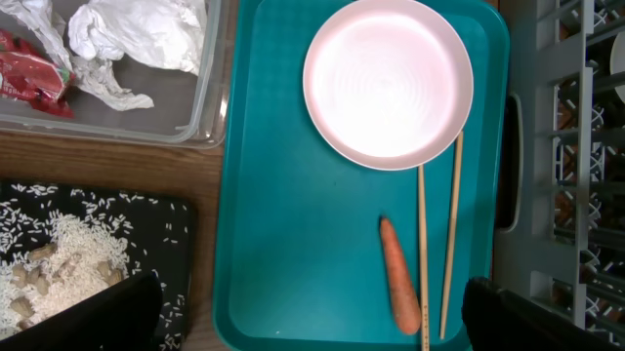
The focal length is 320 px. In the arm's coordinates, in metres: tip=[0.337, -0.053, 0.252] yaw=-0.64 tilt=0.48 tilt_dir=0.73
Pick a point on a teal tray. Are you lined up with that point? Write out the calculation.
Teal tray: at (300, 295)
Spot straight below the gripper: (289, 209)
Gap right in the picture ≈ 0.012 m
Gap up in the picture ≈ -0.095 m
Picture right, in the arm's axes = (cos(yaw), sin(yaw)) = (cos(-0.64), sin(-0.64)) = (0.802, -0.597)
Picture up, in the arm's axes = (-sin(yaw), cos(yaw)) = (0.597, 0.802)
Move = gap right × picture right + gap up × picture up = 0.012 × (0.802, -0.597) + (-0.095) × (0.597, 0.802) = (-0.047, -0.083) m
New position = tip + move = (0.337, -0.053) + (-0.047, -0.083) = (0.290, -0.136) m
Distance to move = √((-0.047)² + (-0.083)²) = 0.095 m
Lined up (within 0.02 m)? 0.095 ≥ 0.02, so no
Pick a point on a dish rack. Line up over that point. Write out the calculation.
Dish rack: at (559, 264)
Spot straight below the gripper: (289, 209)
Gap right in the picture ≈ 0.246 m
Gap up in the picture ≈ -0.044 m
Picture right, in the arm's axes = (cos(yaw), sin(yaw)) = (cos(-0.64), sin(-0.64)) = (0.802, -0.597)
Picture up, in the arm's axes = (-sin(yaw), cos(yaw)) = (0.597, 0.802)
Move = gap right × picture right + gap up × picture up = 0.246 × (0.802, -0.597) + (-0.044) × (0.597, 0.802) = (0.171, -0.182) m
New position = tip + move = (0.337, -0.053) + (0.171, -0.182) = (0.508, -0.235) m
Distance to move = √(0.171² + (-0.182)²) = 0.250 m
Lined up already (within 0.02 m)? 0.250 ≥ 0.02, so no
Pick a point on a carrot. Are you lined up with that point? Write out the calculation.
Carrot: at (406, 311)
Spot straight below the gripper: (289, 209)
Gap right in the picture ≈ 0.124 m
Gap up in the picture ≈ -0.106 m
Picture right, in the arm's axes = (cos(yaw), sin(yaw)) = (cos(-0.64), sin(-0.64)) = (0.802, -0.597)
Picture up, in the arm's axes = (-sin(yaw), cos(yaw)) = (0.597, 0.802)
Move = gap right × picture right + gap up × picture up = 0.124 × (0.802, -0.597) + (-0.106) × (0.597, 0.802) = (0.036, -0.159) m
New position = tip + move = (0.337, -0.053) + (0.036, -0.159) = (0.373, -0.212) m
Distance to move = √(0.036² + (-0.159)²) = 0.163 m
Lined up (within 0.02 m)? 0.163 ≥ 0.02, so no
